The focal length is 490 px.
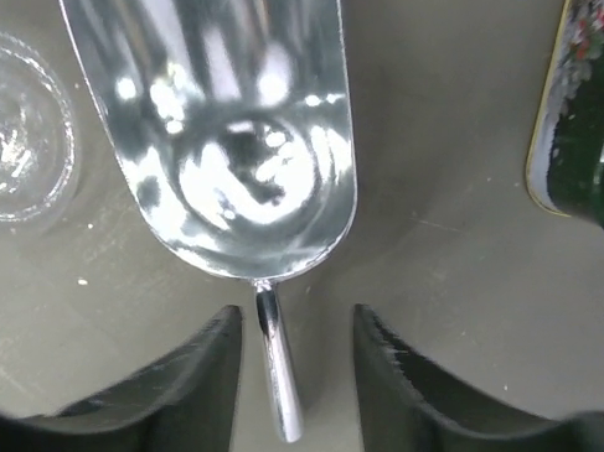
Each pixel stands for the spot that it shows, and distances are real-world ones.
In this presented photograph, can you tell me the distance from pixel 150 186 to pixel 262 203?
0.095 ft

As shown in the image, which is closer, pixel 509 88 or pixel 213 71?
pixel 213 71

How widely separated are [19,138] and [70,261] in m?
0.04

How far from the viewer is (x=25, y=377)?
181 millimetres

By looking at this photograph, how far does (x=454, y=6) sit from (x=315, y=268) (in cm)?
9.3

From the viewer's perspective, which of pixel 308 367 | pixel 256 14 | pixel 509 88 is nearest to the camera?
pixel 256 14

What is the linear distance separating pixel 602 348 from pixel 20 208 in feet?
0.69

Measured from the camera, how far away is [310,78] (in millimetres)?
126

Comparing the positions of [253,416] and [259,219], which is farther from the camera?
[253,416]

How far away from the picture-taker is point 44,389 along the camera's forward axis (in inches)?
7.14

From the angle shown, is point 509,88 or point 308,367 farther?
point 308,367

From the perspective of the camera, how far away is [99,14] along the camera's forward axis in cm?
10.9

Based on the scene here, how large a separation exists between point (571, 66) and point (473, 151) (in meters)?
0.04

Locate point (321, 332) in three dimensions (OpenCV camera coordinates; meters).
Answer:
(0.007, 0.038, 0.171)

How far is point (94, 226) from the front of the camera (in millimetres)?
168

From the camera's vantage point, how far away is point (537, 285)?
0.16 m

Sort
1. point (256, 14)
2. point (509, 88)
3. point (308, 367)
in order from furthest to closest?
point (308, 367)
point (509, 88)
point (256, 14)

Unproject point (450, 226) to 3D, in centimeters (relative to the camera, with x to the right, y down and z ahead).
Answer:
(5.0, 0.0, 16.1)

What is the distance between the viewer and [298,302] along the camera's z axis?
17.0 cm

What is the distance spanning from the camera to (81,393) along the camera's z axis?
0.594 ft

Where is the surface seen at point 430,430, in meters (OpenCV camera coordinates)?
(0.016, 0.026, 0.060)

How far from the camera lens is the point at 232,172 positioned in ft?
0.42

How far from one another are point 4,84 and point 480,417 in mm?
170
